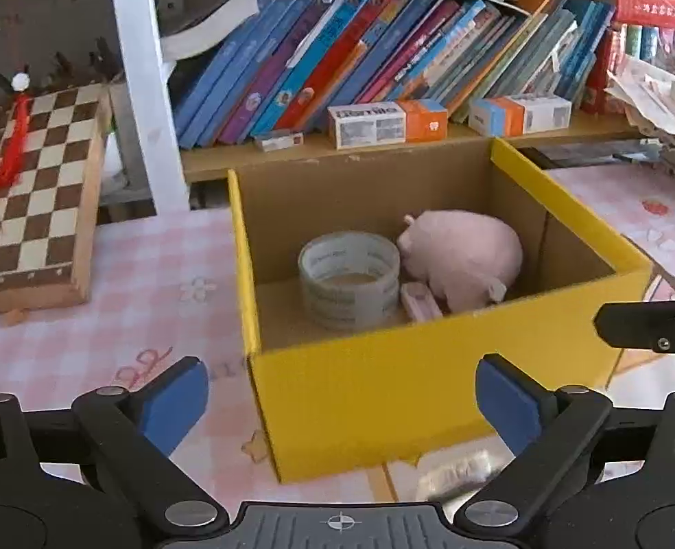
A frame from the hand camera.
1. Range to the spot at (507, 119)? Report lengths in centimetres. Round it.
62 centimetres.
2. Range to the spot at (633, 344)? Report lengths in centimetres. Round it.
16 centimetres.
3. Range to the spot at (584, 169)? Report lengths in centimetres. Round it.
63 centimetres.
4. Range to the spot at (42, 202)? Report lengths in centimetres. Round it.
45 centimetres.
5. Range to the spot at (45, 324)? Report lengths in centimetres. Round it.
42 centimetres.
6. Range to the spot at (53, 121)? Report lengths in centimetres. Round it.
50 centimetres.
